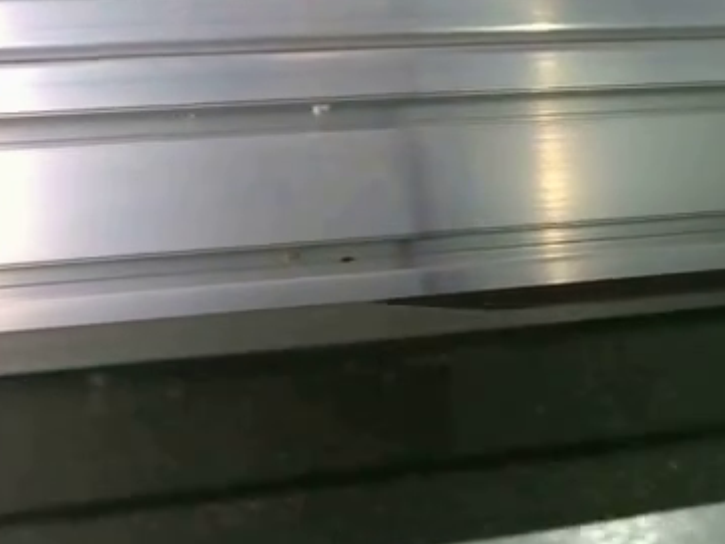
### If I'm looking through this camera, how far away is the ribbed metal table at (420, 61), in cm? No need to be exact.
about 23 cm

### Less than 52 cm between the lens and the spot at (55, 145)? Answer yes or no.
yes

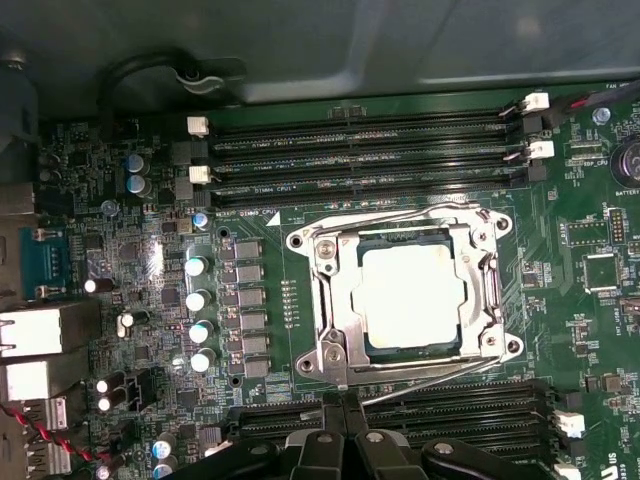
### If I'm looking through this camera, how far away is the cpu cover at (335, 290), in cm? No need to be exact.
about 17 cm

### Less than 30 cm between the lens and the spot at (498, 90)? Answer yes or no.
yes

